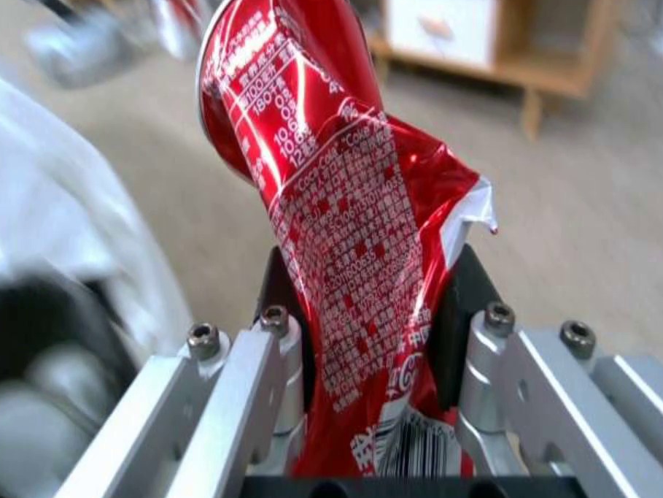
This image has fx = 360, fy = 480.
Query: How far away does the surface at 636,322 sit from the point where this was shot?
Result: 73.5cm
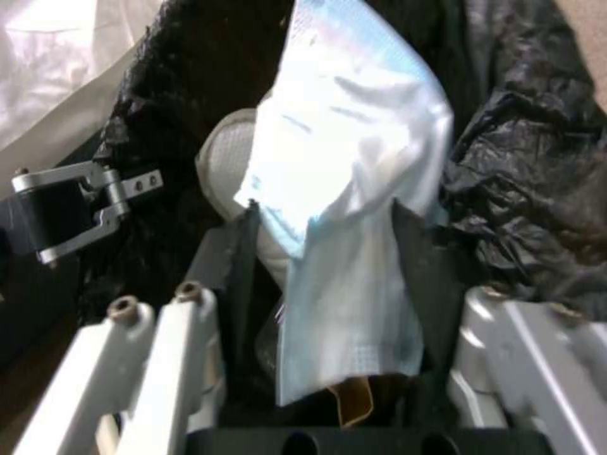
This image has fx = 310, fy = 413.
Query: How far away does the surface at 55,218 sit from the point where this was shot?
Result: 18.9cm
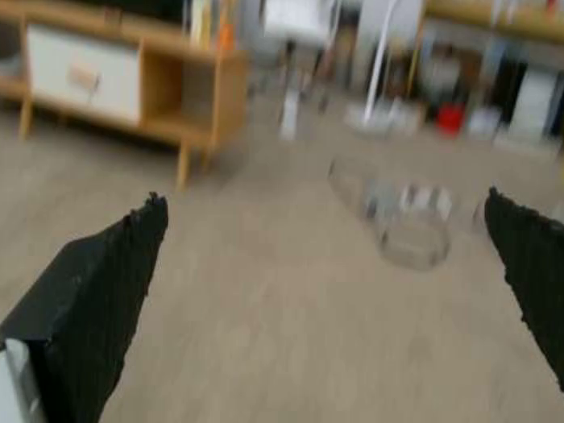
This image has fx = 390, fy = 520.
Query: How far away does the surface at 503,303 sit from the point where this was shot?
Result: 119.4cm
